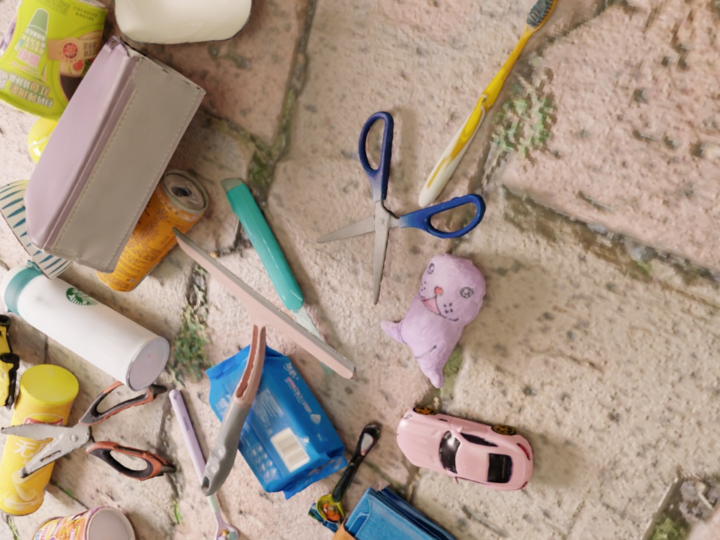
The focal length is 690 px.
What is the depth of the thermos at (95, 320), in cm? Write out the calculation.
Edges: (2, 278), (163, 370)
Real size across the line of sight ≈ 21.7 cm
Apparent size = √((163 − 2)² + (370 − 278)²) = 185 px
Depth = focal length × real size / apparent size = 690 × 21.7 / 185 = 80.9 cm
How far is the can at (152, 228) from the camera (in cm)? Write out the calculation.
Edges: (194, 177), (116, 290)
Real size across the line of sight ≈ 14.4 cm
Apparent size = √((194 − 116)² + (290 − 177)²) = 137 px
Depth = focal length × real size / apparent size = 690 × 14.4 / 137 = 72.5 cm
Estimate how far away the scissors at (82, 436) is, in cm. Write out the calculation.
Edges: (17, 470), (174, 470)
Real size across the line of sight ≈ 18.9 cm
Apparent size = 174 − 17 = 157 px
Depth = focal length × real size / apparent size = 690 × 18.9 / 157 = 83.1 cm
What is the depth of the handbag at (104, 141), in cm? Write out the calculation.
Edges: (158, 60), (54, 256)
Real size across the line of sight ≈ 21.3 cm
Apparent size = √((158 − 54)² + (256 − 60)²) = 222 px
Depth = focal length × real size / apparent size = 690 × 21.3 / 222 = 66.2 cm
